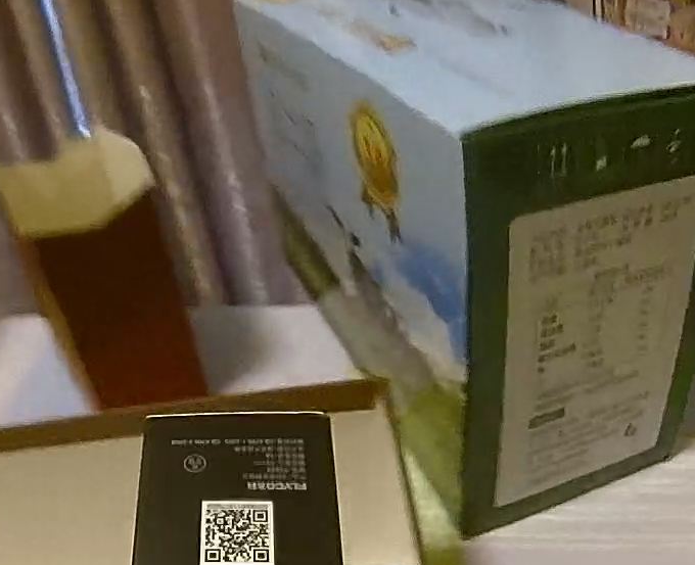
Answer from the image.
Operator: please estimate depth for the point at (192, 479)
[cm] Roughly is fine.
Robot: 13 cm
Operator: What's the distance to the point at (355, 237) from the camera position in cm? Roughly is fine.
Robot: 37 cm
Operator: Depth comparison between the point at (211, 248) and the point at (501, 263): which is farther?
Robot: The point at (211, 248)
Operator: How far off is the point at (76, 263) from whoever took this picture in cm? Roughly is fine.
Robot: 35 cm
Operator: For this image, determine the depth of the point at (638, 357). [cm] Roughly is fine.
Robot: 31 cm
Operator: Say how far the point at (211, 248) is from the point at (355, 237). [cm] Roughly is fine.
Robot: 113 cm
